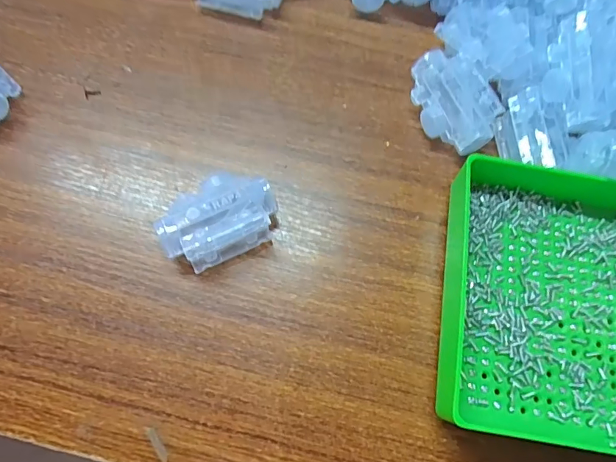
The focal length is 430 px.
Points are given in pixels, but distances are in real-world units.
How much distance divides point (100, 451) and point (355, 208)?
0.198m

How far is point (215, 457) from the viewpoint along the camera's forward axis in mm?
228

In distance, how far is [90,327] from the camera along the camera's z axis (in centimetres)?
24.7

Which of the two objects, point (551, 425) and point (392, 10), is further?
point (392, 10)

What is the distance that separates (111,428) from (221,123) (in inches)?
7.72

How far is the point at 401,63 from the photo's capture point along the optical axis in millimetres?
321

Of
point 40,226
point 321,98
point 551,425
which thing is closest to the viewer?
point 551,425

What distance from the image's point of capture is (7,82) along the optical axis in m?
0.290

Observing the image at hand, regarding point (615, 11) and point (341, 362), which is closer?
point (341, 362)

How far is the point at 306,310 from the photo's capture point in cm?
25.7

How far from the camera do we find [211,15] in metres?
0.327

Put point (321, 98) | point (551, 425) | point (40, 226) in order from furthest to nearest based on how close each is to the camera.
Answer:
point (321, 98) → point (40, 226) → point (551, 425)

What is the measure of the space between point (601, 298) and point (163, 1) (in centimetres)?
36.0

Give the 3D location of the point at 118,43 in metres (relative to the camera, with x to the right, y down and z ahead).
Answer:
(-0.138, -0.137, 0.315)

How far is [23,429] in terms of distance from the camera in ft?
0.748

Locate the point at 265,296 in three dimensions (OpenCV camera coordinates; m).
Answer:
(-0.026, 0.039, 0.259)

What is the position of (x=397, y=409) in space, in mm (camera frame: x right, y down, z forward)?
(50, 99, 241)

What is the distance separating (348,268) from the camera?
267 mm

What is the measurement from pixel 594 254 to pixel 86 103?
1.122 feet

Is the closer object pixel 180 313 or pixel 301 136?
pixel 180 313

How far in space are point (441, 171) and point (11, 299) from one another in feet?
0.909

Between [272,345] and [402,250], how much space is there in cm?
9.9

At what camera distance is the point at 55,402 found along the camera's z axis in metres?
0.233
